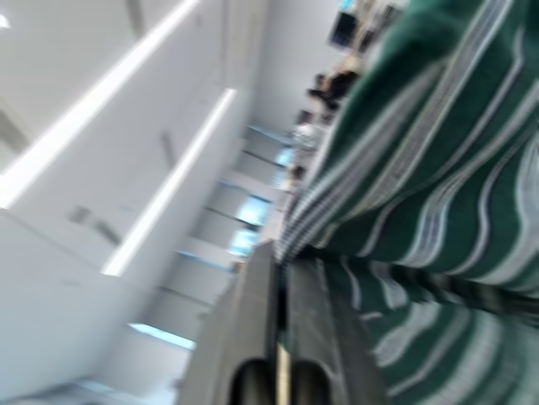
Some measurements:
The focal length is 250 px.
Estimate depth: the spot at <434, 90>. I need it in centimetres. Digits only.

6.9

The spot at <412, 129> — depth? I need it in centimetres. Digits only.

7.2

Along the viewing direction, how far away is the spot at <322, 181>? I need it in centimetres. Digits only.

7.3

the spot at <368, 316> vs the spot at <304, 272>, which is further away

spot at <368, 316>

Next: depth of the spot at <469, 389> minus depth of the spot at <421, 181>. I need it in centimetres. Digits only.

2.3

